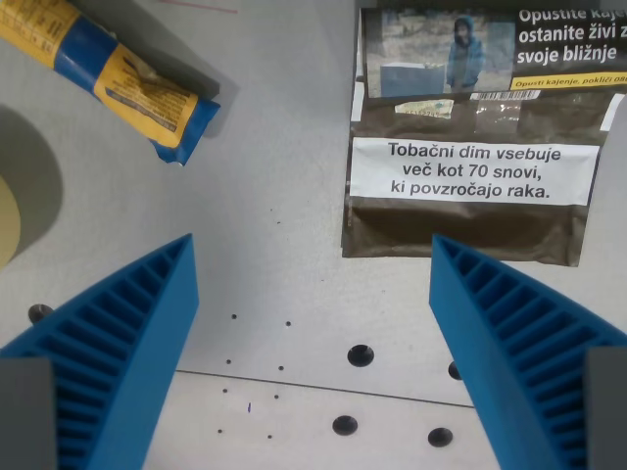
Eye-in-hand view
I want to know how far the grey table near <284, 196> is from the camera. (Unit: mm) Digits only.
353
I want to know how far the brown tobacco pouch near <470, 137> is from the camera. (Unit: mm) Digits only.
334
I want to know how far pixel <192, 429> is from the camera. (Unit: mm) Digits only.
427
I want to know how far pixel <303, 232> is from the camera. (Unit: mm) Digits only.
363
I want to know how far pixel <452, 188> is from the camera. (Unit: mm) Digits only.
347
